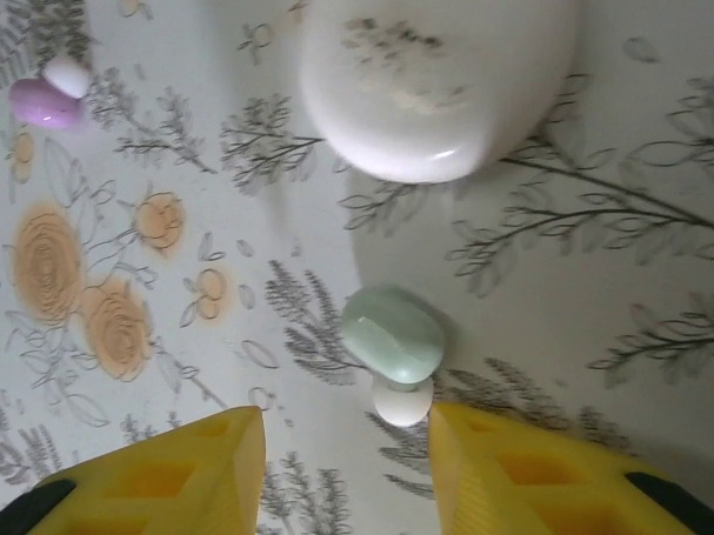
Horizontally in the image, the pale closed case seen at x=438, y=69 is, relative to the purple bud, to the right.
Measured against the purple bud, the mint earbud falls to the right in the image.
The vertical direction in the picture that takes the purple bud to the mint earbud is down.
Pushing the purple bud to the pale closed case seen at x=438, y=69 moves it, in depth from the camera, closer
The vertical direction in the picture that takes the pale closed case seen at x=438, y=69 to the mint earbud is down.
